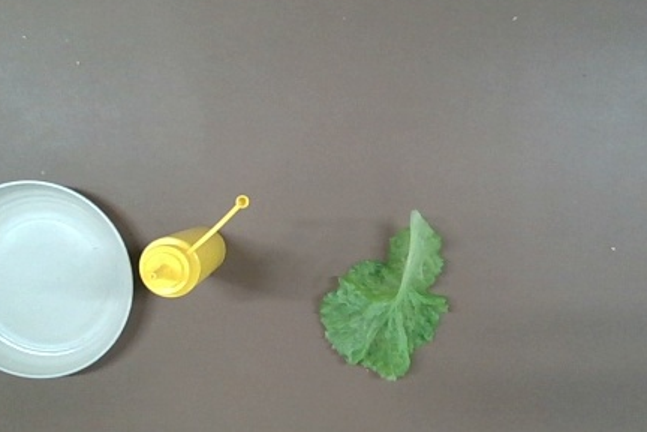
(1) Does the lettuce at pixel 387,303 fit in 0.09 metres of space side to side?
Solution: no
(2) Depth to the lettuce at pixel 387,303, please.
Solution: Looks like 57 centimetres.
